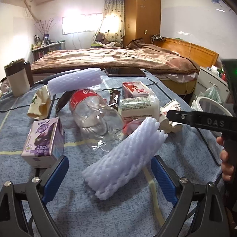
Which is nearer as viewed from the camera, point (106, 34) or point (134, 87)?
point (134, 87)

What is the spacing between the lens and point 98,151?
158 mm

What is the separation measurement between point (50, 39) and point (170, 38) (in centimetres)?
255.5

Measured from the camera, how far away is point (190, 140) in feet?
0.596

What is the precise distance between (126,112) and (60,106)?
137 millimetres

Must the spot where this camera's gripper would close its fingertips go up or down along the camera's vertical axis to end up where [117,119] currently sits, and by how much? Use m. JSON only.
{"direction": "up", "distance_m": 0.041}

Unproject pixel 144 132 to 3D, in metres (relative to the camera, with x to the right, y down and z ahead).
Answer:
(0.028, 0.015, 0.118)

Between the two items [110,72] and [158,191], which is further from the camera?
[110,72]

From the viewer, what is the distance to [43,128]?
138 millimetres

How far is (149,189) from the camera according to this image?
4.52 inches

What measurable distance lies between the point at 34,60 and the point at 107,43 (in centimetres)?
169.4

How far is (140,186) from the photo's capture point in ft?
0.391

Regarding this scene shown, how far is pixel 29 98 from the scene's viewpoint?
0.260 meters

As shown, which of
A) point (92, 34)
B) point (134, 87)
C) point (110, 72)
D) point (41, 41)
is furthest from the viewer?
point (92, 34)

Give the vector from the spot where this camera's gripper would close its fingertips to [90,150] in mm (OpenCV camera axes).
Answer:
(-30, 4, 30)

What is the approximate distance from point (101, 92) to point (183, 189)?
0.276 m

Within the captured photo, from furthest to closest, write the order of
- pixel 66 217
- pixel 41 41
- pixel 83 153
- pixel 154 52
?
pixel 41 41 → pixel 154 52 → pixel 83 153 → pixel 66 217

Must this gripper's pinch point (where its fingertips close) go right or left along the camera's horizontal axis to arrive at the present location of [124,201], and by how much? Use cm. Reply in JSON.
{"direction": "right", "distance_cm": 2.0}

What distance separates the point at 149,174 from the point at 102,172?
6.8 centimetres

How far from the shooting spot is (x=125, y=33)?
209.4 cm

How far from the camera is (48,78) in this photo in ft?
1.081

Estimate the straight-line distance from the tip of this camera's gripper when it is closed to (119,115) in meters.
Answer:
0.060

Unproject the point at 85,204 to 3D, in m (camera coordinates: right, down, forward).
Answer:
(-0.036, 0.097, 0.096)

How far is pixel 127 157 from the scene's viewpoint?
0.359ft

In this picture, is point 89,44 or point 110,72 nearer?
point 110,72

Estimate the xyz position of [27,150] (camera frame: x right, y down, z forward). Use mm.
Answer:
(-116, 40, 105)

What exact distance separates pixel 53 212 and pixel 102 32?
2892 mm
